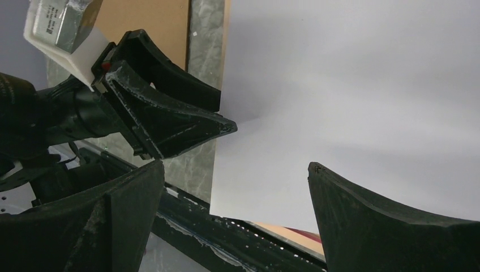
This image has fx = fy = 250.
Teleop check — nudging the hand 30 cm forward, would it still be short of the white sheet @ (350,93)? -> No
teleop check: sideways distance from claw to the white sheet @ (350,93) (cm)? -> 11.5 cm to the right
